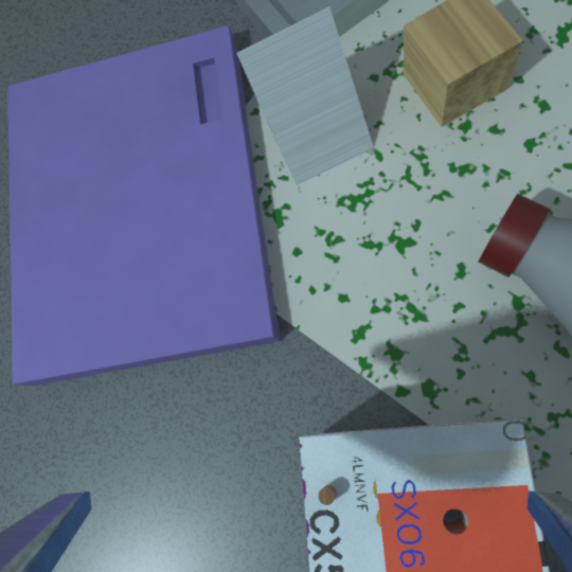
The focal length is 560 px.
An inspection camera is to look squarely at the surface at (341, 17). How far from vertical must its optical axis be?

89 degrees

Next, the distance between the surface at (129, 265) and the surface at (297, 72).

11 cm

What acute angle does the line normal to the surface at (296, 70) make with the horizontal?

31 degrees

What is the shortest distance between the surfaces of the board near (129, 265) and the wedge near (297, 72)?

1 cm

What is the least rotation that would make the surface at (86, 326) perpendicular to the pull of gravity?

0 degrees

